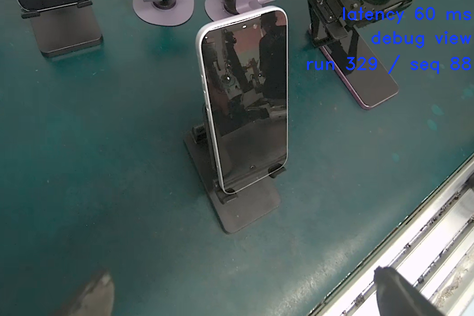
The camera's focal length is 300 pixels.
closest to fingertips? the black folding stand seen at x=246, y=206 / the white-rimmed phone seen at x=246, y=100 white-rimmed phone
